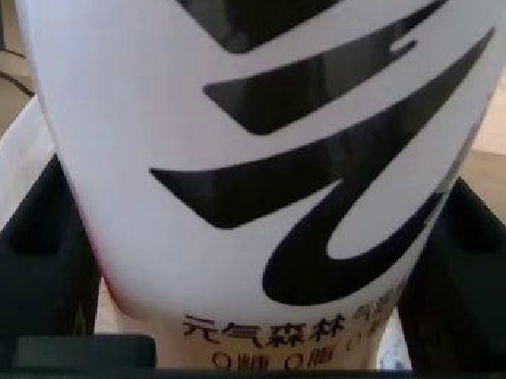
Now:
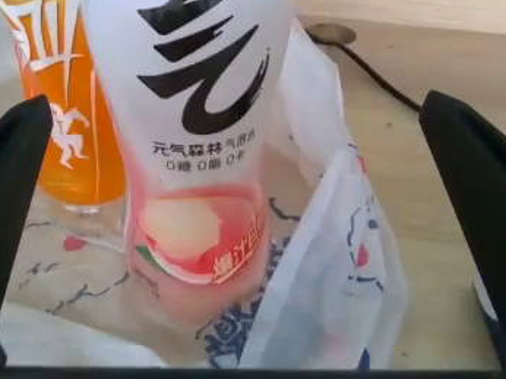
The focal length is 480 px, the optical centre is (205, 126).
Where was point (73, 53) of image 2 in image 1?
hidden
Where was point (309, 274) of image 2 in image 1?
out of view
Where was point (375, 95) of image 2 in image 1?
hidden
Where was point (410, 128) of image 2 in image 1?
hidden
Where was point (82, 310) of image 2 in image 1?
out of view
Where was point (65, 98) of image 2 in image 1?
hidden
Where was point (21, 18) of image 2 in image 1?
hidden
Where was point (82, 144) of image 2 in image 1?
hidden
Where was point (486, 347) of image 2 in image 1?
out of view
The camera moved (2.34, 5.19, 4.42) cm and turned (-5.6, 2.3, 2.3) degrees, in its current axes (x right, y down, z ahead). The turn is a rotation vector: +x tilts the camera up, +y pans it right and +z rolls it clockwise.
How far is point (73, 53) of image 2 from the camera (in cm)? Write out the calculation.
In image 1: hidden, so can't triangulate
Depth: about 19.0 cm
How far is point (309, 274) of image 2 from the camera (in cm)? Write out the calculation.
In image 1: out of view, so can't triangulate
Depth: about 19.6 cm
